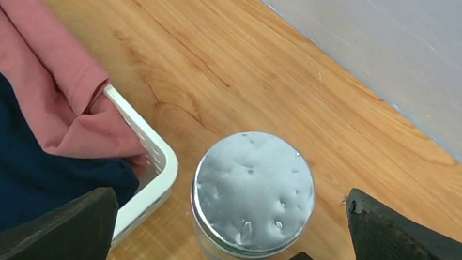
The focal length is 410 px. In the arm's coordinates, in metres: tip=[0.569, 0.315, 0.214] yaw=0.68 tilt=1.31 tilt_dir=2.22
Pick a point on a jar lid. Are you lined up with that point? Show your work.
Jar lid: pixel (254, 197)
Where the gripper would land if lowered vertically: (221, 219)
Gap right in the picture ≈ 0.015 m
Gap up in the picture ≈ 0.010 m
Picture right, in the arm's axes = (cos(yaw), sin(yaw)) = (cos(0.68), sin(0.68)) = (0.778, 0.629)
Picture up, in the arm's axes = (-sin(yaw), cos(yaw)) = (-0.629, 0.778)
Move = gap right × picture right + gap up × picture up = 0.015 × (0.778, 0.629) + 0.010 × (-0.629, 0.778) = (0.005, 0.017) m
New position = tip + move = (0.569, 0.315) + (0.005, 0.017) = (0.574, 0.332) m
Distance to move = √(0.005² + 0.017²) = 0.018 m
Lined up (within 0.02 m)? 0.018 < 0.02, so yes
